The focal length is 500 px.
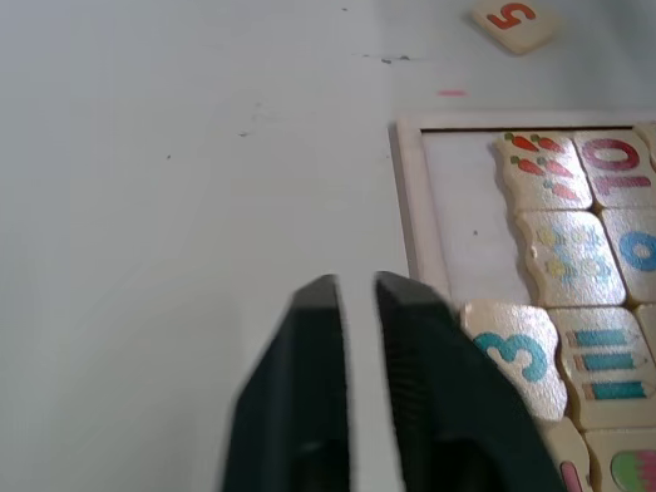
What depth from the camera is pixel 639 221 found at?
174mm

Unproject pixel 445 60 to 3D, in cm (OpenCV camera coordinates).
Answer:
(5.2, -8.2, 21.9)

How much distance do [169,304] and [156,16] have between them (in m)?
0.145

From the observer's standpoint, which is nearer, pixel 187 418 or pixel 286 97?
pixel 187 418

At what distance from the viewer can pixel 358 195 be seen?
0.181 m

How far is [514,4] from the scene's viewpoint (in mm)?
234

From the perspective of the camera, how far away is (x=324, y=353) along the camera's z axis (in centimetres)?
7.3

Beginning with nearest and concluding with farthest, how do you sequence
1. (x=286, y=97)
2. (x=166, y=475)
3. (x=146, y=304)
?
(x=166, y=475), (x=146, y=304), (x=286, y=97)

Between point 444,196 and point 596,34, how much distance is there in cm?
12.6

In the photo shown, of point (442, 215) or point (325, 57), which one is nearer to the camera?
point (442, 215)

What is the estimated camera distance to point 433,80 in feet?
0.696

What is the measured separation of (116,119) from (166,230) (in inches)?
2.28

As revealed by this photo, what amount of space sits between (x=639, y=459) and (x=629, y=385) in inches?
0.79

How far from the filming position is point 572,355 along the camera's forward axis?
150 mm

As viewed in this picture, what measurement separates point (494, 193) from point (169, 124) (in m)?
0.127

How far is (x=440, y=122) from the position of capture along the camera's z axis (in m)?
0.198

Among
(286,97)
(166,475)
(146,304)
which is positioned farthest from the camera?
(286,97)

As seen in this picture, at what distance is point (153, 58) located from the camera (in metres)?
0.211

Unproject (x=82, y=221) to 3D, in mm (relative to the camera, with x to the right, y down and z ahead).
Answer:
(-87, -9, 171)

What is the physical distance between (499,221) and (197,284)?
4.17 inches

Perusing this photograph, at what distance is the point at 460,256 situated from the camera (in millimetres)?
169

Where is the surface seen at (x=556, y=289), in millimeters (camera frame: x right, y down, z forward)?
(73, 14, 161)
